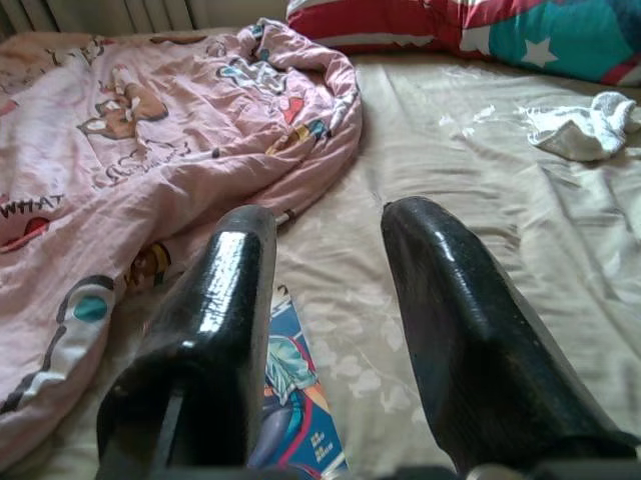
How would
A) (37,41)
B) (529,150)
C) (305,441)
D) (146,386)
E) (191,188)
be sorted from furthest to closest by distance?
(37,41) → (529,150) → (191,188) → (305,441) → (146,386)

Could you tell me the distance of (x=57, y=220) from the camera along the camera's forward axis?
1.470 feet

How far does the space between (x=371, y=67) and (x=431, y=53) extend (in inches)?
5.84

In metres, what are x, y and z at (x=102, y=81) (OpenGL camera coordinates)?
(-0.488, 0.346, -0.884)

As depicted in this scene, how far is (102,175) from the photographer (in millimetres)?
593

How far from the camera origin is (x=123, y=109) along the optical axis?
0.770 m

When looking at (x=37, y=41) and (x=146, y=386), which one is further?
(x=37, y=41)

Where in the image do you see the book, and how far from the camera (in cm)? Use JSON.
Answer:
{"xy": [290, 395], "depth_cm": 31.6}

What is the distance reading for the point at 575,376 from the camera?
6.8cm

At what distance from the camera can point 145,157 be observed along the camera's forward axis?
625 millimetres

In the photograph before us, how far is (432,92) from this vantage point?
766mm

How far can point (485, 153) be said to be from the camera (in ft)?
1.962

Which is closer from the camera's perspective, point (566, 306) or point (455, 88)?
point (566, 306)

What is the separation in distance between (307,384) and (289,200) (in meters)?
0.255

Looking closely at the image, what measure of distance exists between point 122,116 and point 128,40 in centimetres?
52.0

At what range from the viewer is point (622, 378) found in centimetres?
31.9

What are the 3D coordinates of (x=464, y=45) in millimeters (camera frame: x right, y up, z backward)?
(305, 405, -840)

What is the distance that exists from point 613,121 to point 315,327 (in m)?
0.567
